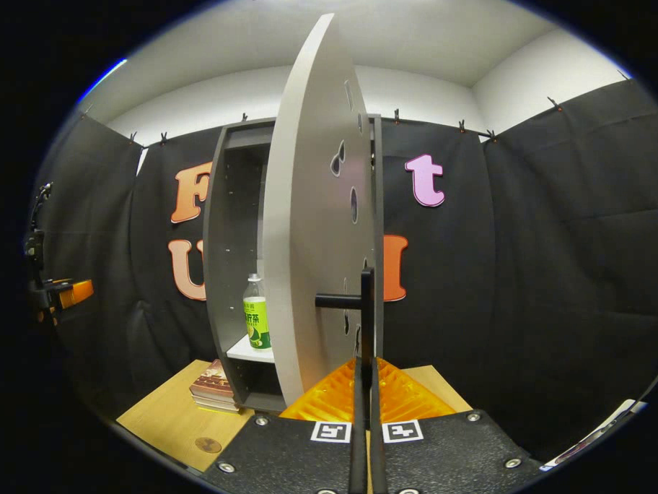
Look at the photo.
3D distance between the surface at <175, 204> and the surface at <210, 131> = 0.356 m
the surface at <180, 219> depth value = 0.763 m
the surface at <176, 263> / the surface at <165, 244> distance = 0.103 m
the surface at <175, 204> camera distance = 0.755 m
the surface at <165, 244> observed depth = 0.760 m
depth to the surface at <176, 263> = 0.756 m
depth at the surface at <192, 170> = 0.751 m
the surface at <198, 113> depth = 0.793 m
